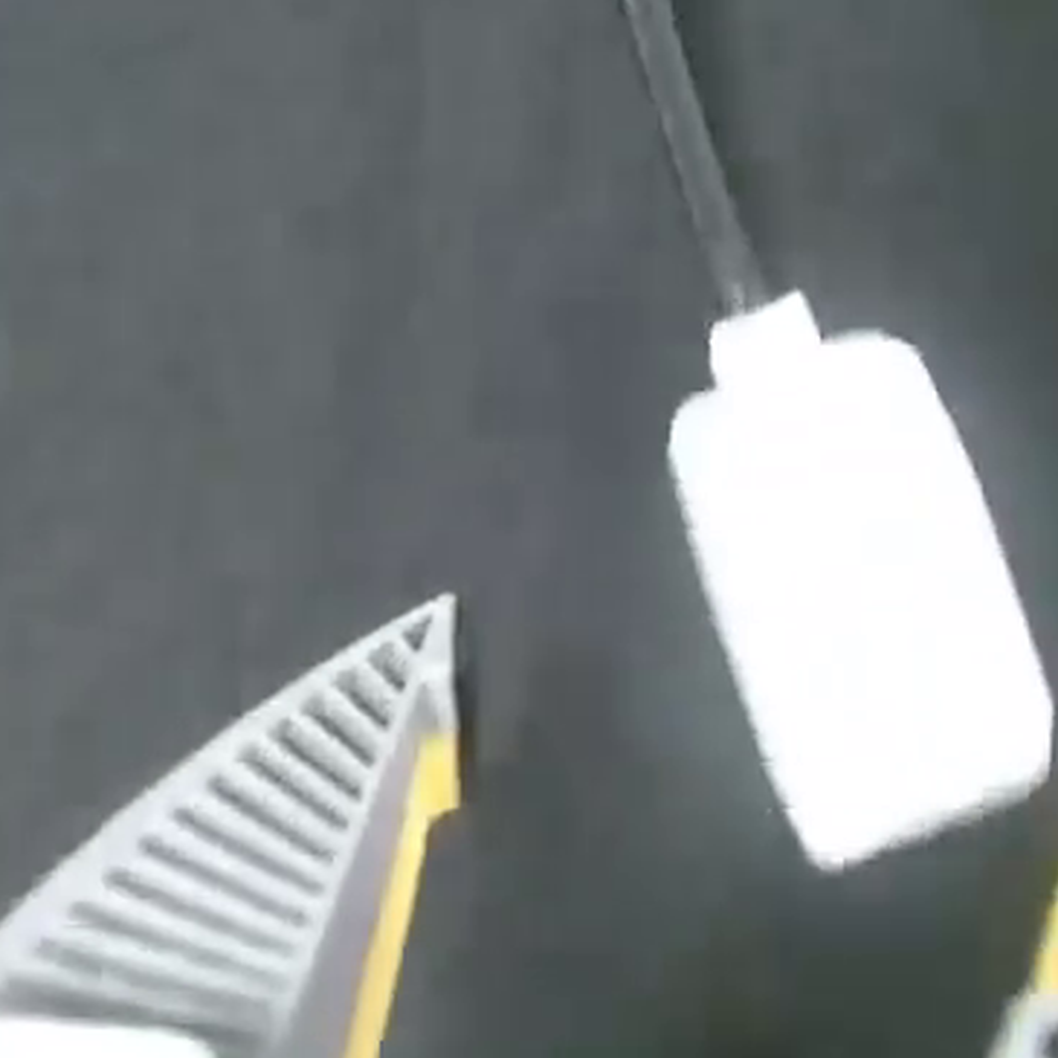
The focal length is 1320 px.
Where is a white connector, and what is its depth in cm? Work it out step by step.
Pixel: (865, 604)
Opposite edges: (760, 308), (943, 825)
Span in the image = √((943 - 760)² + (825 - 308)²) = 548 px
Real span ≈ 6.1 cm
Distance = focal length · real span / span in the image = 1320 · 6.1 / 548 = 14.7 cm
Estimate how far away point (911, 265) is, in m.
0.15
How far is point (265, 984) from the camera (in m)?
0.08
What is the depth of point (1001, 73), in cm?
14.9
